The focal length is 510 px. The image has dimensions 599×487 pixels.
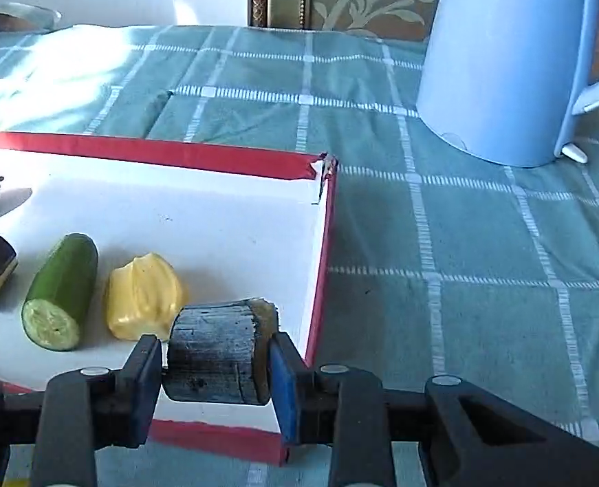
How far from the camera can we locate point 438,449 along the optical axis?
0.079m

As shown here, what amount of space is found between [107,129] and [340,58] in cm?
26.9

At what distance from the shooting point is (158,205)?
1.080 feet

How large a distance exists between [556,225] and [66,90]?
457mm

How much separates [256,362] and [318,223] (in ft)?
0.663

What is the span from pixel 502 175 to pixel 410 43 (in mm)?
265

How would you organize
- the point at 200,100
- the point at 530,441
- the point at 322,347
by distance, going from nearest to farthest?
the point at 530,441 → the point at 322,347 → the point at 200,100

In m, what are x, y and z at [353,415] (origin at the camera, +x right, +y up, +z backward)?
(0.010, -0.028, -0.082)

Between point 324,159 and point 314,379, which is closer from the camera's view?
point 314,379

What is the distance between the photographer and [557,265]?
0.330 meters

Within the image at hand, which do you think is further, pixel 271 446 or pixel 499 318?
pixel 499 318

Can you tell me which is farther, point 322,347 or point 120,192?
point 120,192

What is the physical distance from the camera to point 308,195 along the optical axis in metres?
0.339

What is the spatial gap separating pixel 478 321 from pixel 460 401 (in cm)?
21.8

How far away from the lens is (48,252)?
29.1cm

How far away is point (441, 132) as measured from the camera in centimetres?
43.5

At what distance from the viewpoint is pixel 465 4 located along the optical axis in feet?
1.235

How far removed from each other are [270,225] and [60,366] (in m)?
0.154

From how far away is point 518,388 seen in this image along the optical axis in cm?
25.7

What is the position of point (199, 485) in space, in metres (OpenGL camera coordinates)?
(-0.040, -0.107, -0.206)

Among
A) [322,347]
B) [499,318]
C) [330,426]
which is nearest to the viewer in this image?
[330,426]

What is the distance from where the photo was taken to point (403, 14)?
2.094ft

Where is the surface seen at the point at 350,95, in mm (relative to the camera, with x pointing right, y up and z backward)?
(51, 138, -473)
